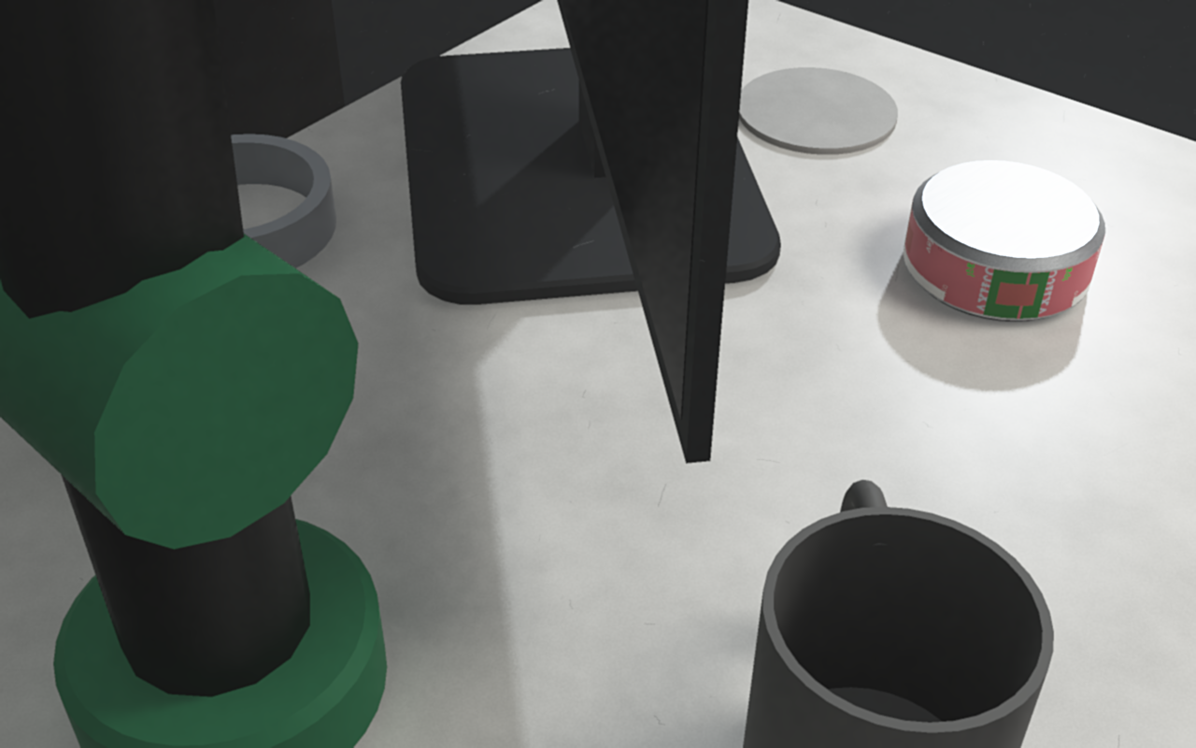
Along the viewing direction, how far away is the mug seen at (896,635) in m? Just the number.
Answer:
0.440
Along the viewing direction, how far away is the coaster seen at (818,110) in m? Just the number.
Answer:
0.746
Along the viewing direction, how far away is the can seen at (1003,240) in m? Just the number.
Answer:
0.602
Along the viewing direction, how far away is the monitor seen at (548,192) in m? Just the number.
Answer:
0.673
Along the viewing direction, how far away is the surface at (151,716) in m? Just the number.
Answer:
0.413
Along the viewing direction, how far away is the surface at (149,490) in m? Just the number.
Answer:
0.335
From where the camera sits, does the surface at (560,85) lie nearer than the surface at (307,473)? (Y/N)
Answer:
N
